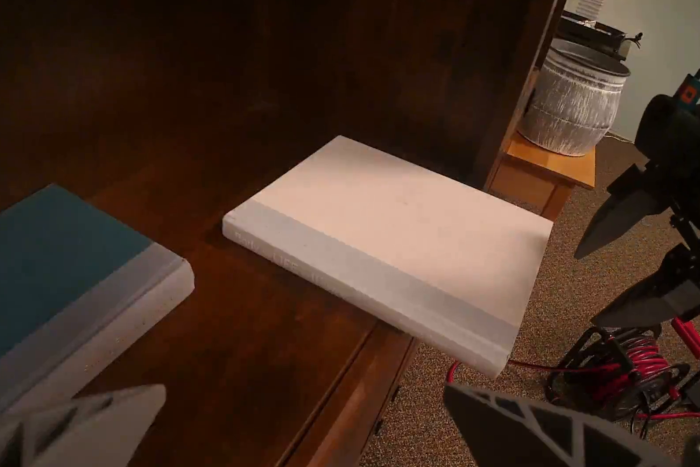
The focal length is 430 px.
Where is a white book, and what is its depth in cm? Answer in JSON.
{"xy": [423, 250], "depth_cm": 34.2}
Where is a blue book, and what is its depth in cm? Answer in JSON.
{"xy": [23, 308], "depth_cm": 25.4}
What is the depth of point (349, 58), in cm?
46.6
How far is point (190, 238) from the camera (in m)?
0.36
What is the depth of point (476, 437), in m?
0.09
